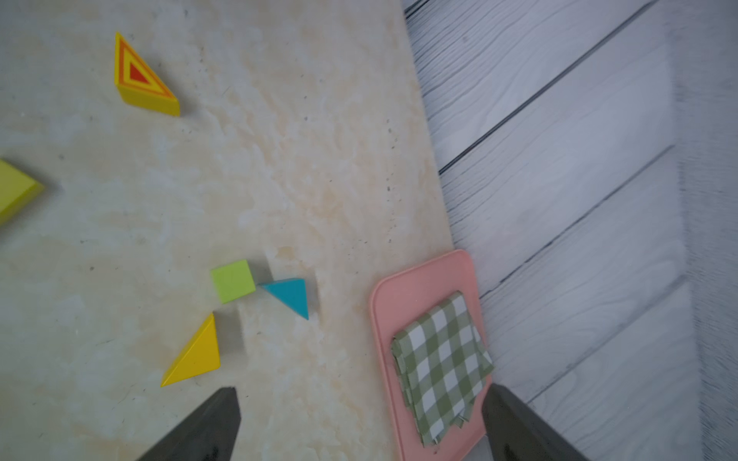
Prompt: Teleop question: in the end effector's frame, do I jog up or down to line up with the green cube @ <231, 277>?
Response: down

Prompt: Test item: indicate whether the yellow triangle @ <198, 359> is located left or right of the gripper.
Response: left

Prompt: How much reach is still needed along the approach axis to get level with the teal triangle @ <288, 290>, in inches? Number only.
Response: 5.8

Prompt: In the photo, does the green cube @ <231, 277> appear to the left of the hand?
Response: yep

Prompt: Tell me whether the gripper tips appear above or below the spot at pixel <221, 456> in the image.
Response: above

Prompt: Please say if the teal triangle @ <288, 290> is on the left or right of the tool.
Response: left

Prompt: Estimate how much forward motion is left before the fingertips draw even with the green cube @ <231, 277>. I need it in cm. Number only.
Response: 12.8

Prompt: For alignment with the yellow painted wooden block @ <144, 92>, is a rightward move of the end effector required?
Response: nope

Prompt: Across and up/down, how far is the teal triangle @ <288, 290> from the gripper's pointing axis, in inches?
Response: left by 3.0, down by 2.5

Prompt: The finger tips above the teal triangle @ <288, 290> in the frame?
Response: nope

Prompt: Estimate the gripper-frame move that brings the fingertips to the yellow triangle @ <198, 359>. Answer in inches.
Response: left by 5.4, down by 3.3, forward by 3.4

